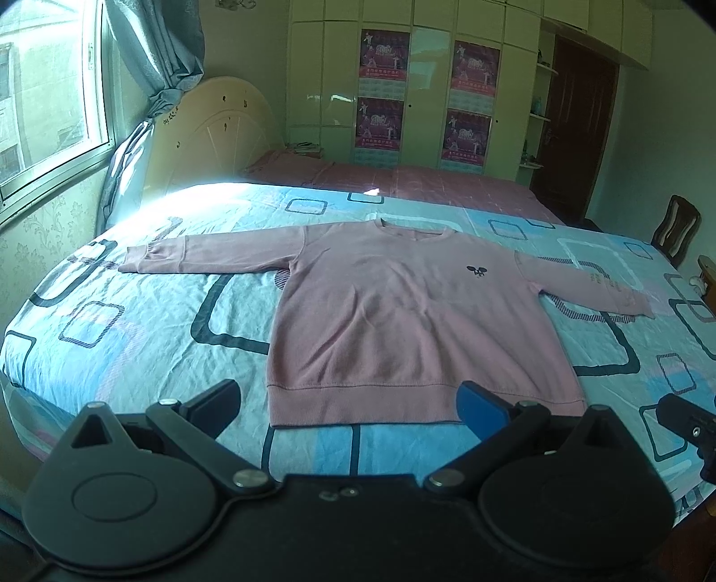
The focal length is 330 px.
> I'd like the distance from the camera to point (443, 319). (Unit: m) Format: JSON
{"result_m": 0.53}
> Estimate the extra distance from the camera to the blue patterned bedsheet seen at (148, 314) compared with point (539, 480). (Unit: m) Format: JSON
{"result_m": 0.43}
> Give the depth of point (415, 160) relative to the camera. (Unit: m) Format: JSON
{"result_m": 2.64}
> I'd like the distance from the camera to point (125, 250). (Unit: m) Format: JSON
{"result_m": 0.62}
